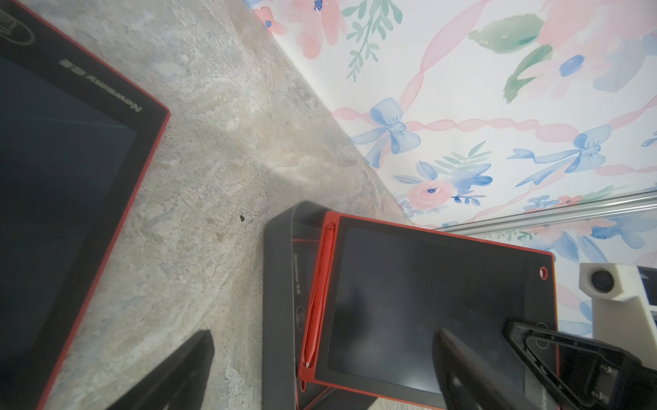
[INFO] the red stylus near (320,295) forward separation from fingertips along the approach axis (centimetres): 9
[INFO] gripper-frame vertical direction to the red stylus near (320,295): down
